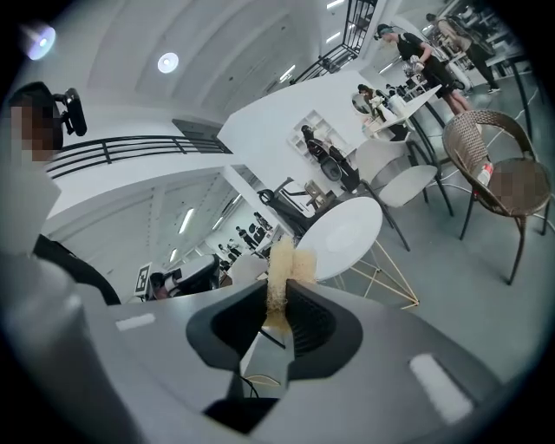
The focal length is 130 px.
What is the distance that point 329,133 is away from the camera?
2.52 metres

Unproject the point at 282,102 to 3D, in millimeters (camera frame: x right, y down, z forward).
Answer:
(94, -2722, 2510)

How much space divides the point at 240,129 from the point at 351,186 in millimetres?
3061

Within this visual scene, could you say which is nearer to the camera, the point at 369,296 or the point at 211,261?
the point at 211,261

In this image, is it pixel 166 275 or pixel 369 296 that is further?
pixel 369 296

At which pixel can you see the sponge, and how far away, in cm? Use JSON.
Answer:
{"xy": [283, 259], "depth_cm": 11.8}

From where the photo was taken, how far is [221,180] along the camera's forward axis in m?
3.64

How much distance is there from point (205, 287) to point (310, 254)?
0.18m

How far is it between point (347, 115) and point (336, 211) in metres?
3.00

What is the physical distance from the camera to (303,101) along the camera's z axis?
2393 mm

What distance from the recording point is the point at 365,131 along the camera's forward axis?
7.487 ft

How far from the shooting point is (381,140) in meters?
0.79

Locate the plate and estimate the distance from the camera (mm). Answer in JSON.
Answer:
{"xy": [349, 232], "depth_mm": 451}

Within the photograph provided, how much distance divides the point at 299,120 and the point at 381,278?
3250 millimetres

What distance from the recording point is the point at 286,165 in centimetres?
312.7

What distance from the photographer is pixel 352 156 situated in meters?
2.36

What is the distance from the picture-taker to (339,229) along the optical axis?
1.707 ft

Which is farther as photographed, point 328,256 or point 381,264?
point 381,264

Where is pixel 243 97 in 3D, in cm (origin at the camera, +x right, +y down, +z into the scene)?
(-160.8, -556.3, 468.5)
